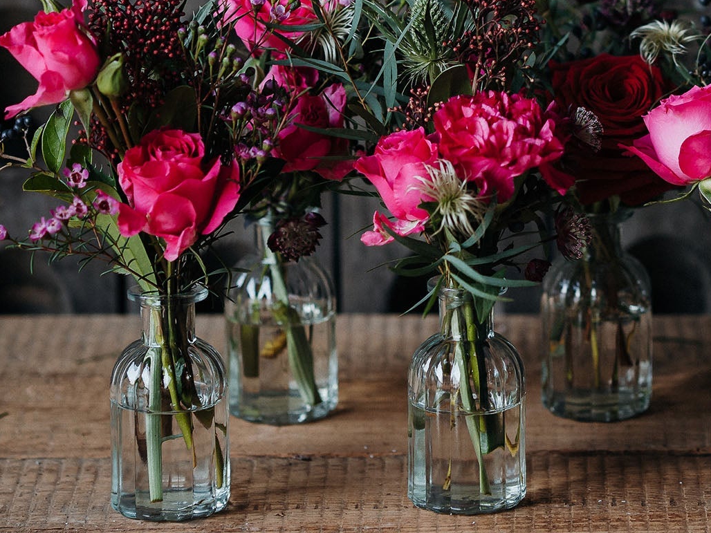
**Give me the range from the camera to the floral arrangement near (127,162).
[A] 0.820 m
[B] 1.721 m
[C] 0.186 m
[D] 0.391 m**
[A]

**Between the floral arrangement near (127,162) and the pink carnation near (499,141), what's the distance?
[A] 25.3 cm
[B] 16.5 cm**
[B]

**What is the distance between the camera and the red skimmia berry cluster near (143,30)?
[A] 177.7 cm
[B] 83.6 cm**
[B]

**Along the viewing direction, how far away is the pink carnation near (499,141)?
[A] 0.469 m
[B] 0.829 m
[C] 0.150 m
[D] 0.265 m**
[B]

